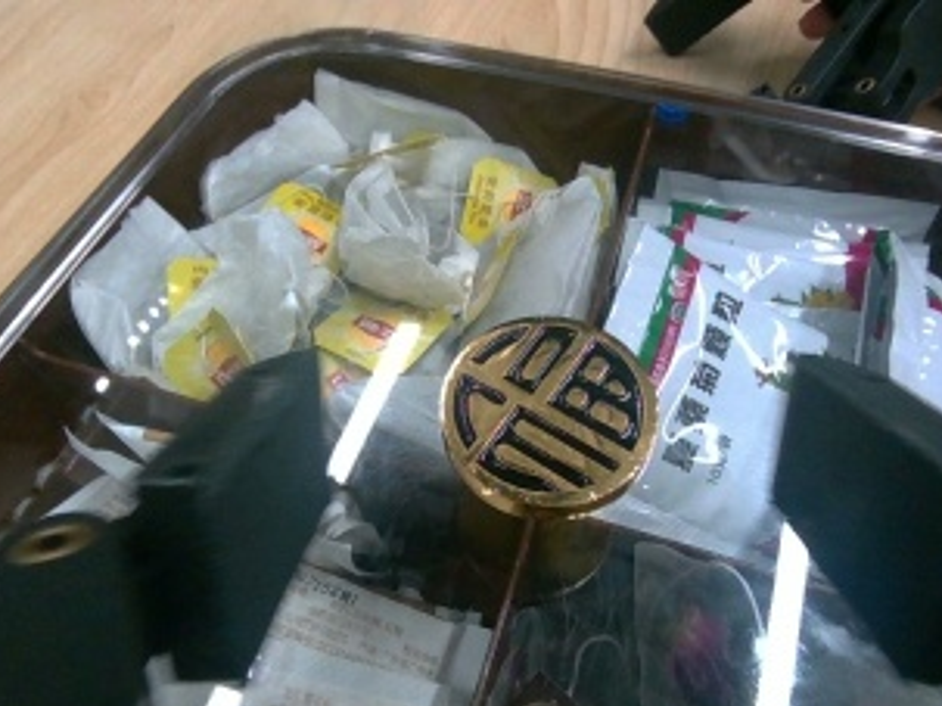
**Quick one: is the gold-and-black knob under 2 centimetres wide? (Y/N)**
N

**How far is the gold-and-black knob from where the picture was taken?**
About 10.1 centimetres

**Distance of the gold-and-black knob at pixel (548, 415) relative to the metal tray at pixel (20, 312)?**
About 12.7 centimetres

